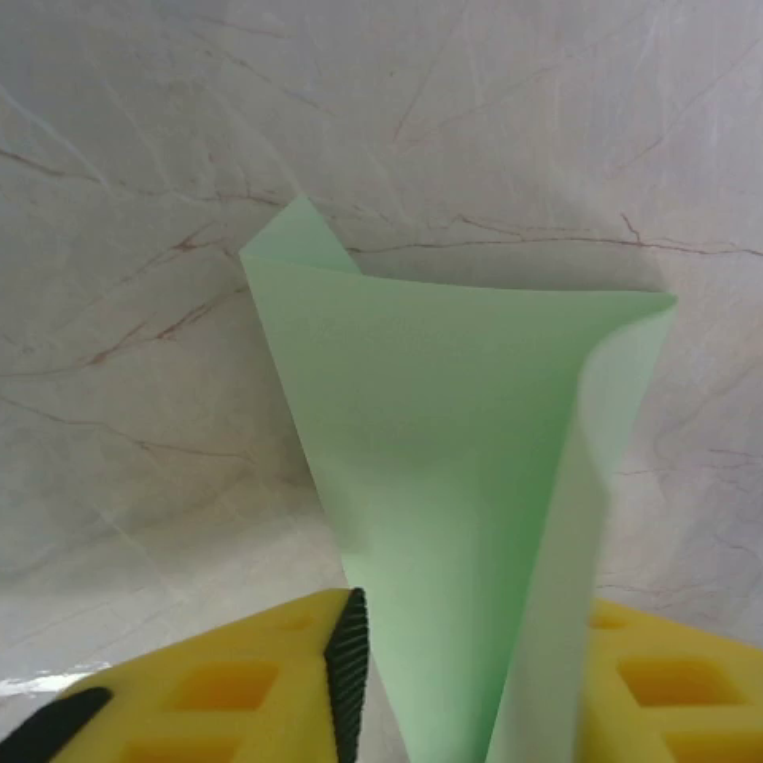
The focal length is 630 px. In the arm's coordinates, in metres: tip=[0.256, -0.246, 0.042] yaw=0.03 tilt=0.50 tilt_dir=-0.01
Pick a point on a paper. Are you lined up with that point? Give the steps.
Paper: at (466, 414)
Going straight down, the gripper lands at: (387, 537)
Offset right in the image ~ 0.016 m
Offset up in the image ~ 0.021 m
Image right, in the arm's axes = (cos(yaw), sin(yaw)) = (cos(0.03), sin(0.03)) = (1.000, 0.030)
Image up, in the arm's axes = (-sin(yaw), cos(yaw)) = (-0.030, 1.000)
Move = offset right * image right + offset up * image up = 0.016 * (1.000, 0.030) + 0.021 * (-0.030, 1.000) = (0.015, 0.021) m
Goal = tip + move = (0.256, -0.246) + (0.015, 0.021) = (0.271, -0.225) m
Length of the move = sqrt(0.015**2 + 0.021**2) = 0.026 m
Lined up (within 0.02 m)? 0.026 >= 0.02, so no
